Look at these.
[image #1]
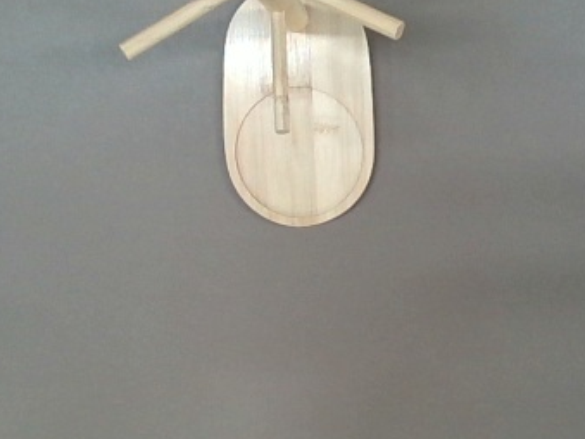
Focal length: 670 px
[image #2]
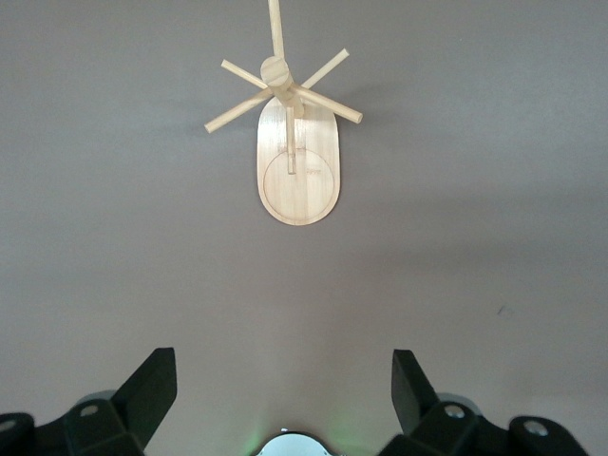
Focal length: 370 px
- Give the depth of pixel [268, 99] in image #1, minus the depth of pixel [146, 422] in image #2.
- 49 cm.
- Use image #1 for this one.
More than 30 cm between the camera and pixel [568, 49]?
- Yes.
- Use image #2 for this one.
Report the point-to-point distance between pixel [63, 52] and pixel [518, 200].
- Approx. 79 cm.
